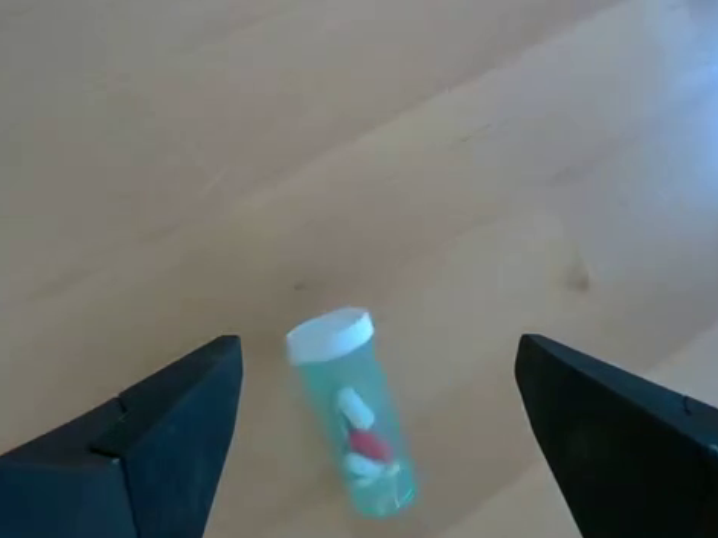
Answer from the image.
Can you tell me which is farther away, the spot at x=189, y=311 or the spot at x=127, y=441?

The spot at x=189, y=311.

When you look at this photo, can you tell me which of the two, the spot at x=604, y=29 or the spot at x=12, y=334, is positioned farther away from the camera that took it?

The spot at x=604, y=29.

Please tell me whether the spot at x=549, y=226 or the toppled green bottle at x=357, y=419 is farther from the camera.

The spot at x=549, y=226.

